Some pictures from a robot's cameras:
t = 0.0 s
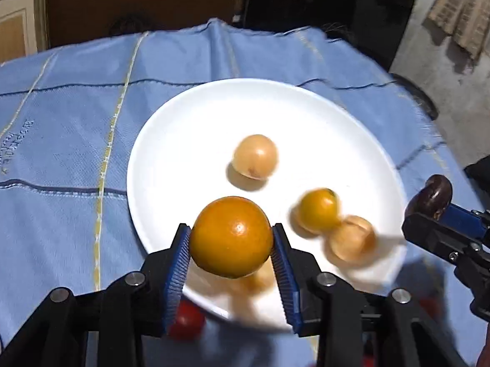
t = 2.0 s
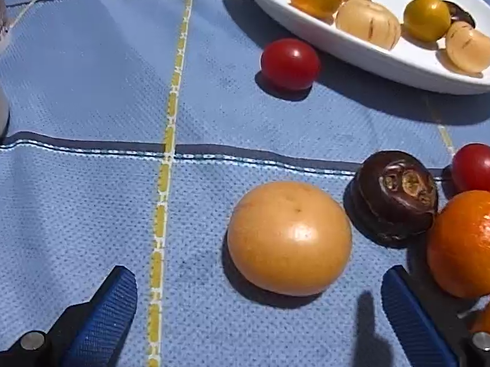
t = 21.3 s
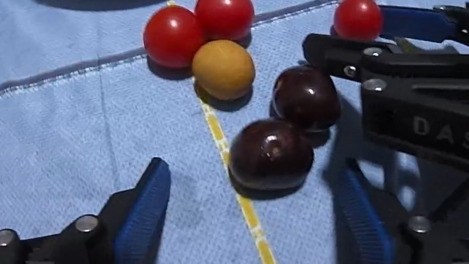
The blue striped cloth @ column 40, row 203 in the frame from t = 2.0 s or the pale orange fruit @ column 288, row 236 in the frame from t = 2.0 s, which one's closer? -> the pale orange fruit
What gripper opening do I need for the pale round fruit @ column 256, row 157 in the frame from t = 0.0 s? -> 36 millimetres
